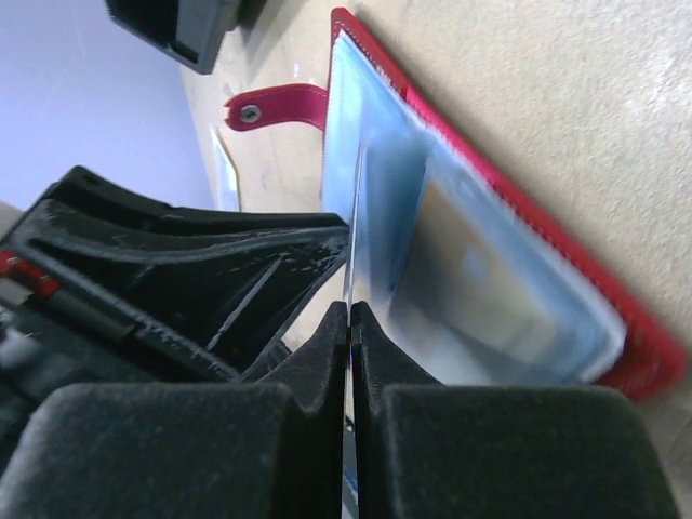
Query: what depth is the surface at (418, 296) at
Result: 17.6 cm
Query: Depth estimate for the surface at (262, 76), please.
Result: 28.1 cm
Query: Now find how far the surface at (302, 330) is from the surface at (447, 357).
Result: 24.1 cm
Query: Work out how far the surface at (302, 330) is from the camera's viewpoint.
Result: 39.4 cm
